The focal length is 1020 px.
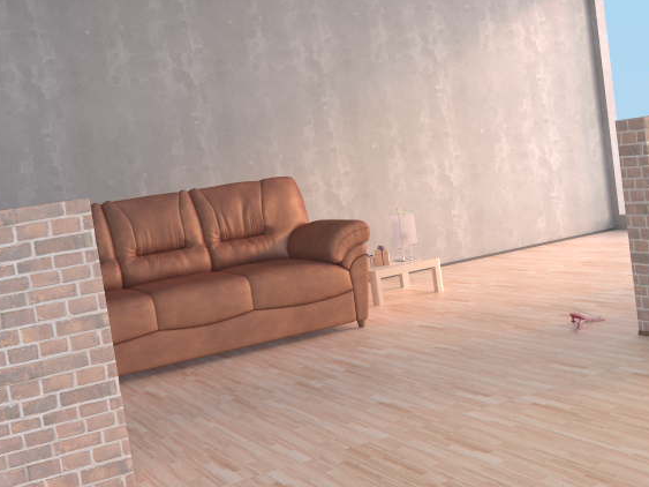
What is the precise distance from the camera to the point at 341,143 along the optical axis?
8.06m

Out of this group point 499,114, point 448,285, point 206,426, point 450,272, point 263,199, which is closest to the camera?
point 206,426

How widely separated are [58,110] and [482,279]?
10.5 feet

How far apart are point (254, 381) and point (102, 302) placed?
5.60 ft

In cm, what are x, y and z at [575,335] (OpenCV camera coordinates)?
(128, 47, 514)

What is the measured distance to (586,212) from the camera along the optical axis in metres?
9.11

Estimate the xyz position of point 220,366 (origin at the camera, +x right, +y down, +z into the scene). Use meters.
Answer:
(-0.57, 0.68, 5.71)

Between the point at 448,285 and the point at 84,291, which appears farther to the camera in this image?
the point at 448,285

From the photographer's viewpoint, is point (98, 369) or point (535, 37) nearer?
point (98, 369)

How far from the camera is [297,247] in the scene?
6545 millimetres

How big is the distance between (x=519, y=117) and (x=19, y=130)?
4.13m

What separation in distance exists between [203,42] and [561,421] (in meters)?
4.72

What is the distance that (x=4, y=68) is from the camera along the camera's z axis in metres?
6.99

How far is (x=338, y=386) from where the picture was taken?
15.9ft

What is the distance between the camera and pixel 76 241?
3591 mm

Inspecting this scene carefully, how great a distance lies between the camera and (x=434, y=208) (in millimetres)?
8430

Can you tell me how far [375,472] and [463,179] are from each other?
5.31 meters

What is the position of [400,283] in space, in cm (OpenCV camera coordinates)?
(57, 30, 764)

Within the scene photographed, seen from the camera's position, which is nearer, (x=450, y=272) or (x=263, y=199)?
(x=263, y=199)

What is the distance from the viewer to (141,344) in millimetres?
5650

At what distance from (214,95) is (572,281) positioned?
2.93m

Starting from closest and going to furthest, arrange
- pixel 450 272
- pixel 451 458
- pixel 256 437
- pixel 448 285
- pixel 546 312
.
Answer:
pixel 451 458
pixel 256 437
pixel 546 312
pixel 448 285
pixel 450 272

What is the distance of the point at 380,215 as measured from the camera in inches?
324
